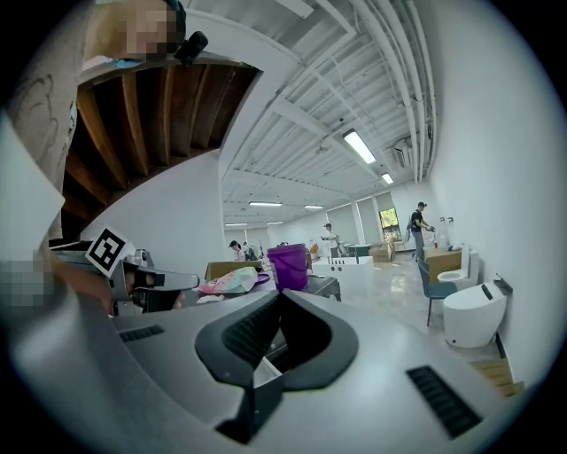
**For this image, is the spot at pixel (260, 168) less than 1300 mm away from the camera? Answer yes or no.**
no

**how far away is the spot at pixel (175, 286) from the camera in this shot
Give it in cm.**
~16.3 cm

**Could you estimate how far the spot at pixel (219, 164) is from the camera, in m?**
~1.857 m

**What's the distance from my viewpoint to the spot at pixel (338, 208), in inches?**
~185.7 in

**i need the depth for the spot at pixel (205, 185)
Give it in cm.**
~159.0 cm

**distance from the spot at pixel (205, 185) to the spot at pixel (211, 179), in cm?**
~12.4 cm

